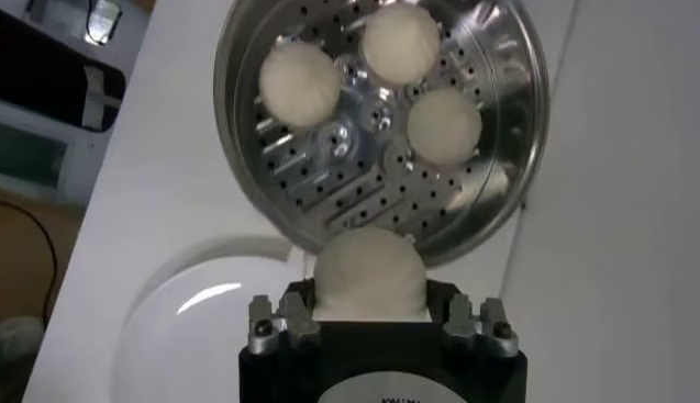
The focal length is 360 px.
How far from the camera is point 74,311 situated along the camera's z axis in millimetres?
455

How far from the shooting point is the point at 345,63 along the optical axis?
366 millimetres

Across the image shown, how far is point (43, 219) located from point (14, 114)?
0.377m

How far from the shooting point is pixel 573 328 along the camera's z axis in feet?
1.608

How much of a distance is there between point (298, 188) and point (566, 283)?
1.401 ft

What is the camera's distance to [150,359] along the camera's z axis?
1.495 ft

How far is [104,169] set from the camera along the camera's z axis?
46.3 centimetres

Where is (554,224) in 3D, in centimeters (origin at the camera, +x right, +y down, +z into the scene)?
(32.0, 3.6, 55.7)

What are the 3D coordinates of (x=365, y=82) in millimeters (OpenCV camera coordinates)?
(16, -122, 371)

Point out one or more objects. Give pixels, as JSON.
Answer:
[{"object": "held baozi", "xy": [368, 273]}]

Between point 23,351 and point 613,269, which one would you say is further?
point 23,351

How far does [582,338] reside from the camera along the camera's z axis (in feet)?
1.524

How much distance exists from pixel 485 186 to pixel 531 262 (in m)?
0.250

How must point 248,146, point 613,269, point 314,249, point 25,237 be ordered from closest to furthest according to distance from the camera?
point 314,249, point 248,146, point 613,269, point 25,237

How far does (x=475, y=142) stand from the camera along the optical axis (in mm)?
361

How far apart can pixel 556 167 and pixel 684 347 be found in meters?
0.304

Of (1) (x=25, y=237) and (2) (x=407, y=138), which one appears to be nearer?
(2) (x=407, y=138)

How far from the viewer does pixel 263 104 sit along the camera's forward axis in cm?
35.2
